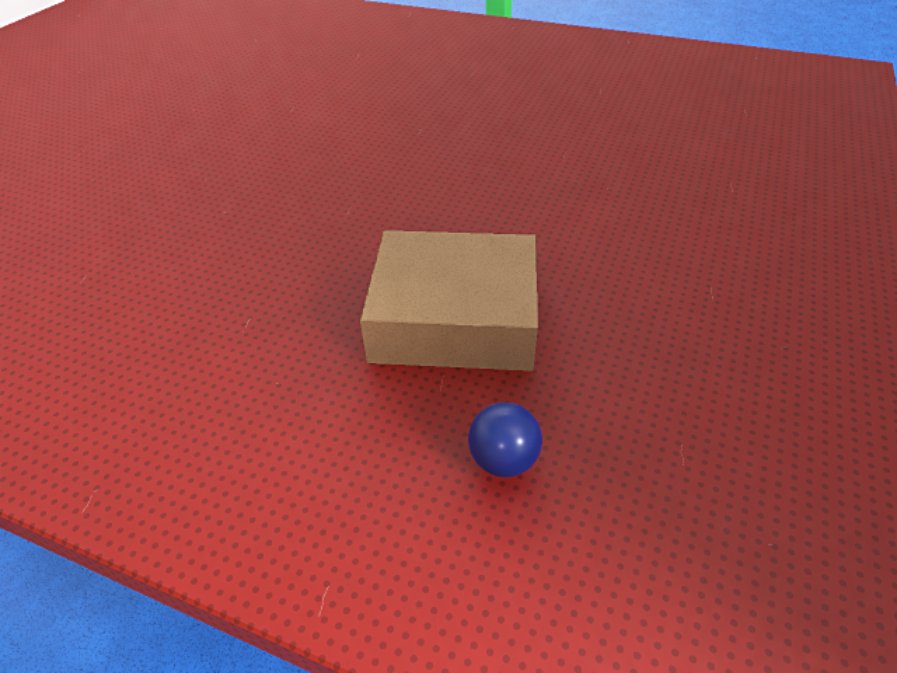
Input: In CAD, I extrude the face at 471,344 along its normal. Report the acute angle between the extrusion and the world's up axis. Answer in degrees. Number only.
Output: 90
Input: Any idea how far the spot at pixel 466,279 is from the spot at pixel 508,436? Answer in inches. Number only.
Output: 5
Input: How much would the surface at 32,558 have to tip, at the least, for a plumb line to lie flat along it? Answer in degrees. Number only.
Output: 90
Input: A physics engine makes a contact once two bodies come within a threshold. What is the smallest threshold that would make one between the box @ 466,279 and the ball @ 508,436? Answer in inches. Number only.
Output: 2
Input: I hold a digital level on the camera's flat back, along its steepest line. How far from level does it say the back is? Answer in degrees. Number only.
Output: 45
